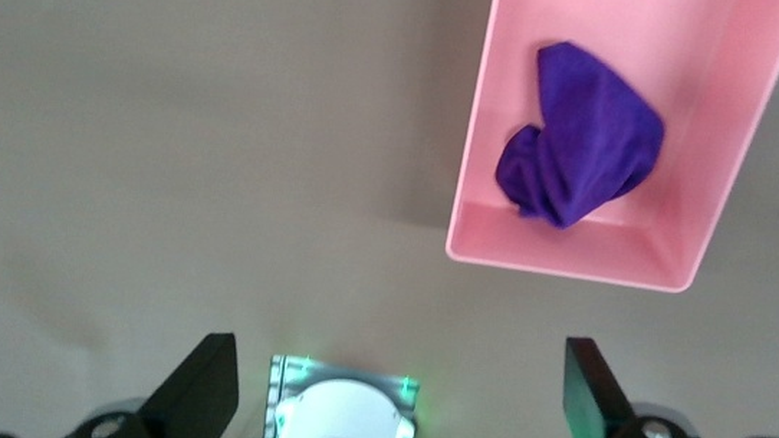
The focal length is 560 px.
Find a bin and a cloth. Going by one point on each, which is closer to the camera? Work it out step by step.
Bin: pixel (763, 72), depth ≈ 45.9 cm
Cloth: pixel (584, 151), depth ≈ 52.8 cm
Depths: 45.9 < 52.8
Answer: bin
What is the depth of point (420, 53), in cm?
54.9
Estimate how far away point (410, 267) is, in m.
0.66
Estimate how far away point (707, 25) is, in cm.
52.8
